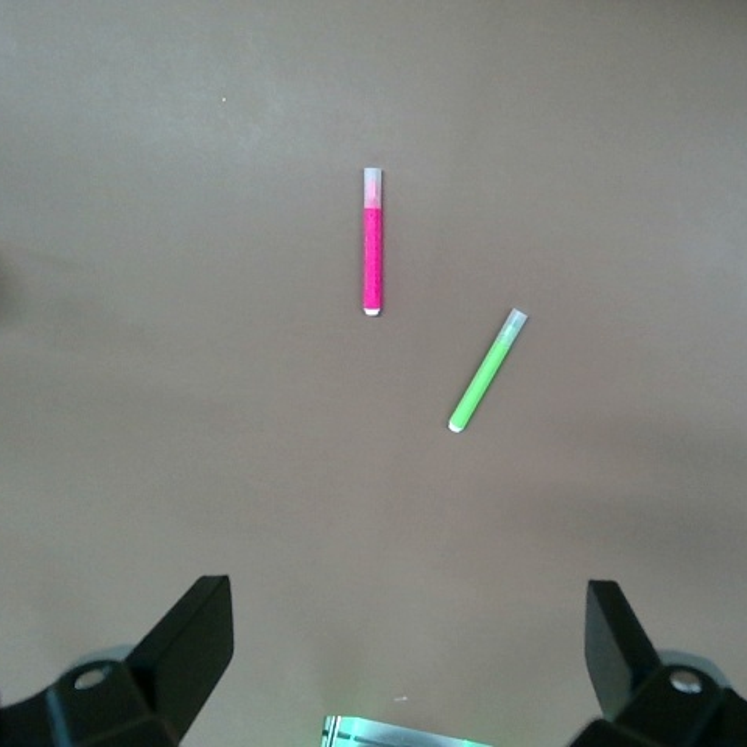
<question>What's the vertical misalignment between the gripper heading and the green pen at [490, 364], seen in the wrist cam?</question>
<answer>Up 22 mm.</answer>
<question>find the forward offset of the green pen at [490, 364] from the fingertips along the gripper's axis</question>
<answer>418 mm.</answer>
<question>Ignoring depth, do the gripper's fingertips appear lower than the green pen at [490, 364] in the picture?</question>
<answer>Yes.</answer>
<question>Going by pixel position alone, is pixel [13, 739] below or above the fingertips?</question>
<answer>Below.</answer>
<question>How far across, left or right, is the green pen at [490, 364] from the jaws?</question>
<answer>Right 49 mm.</answer>
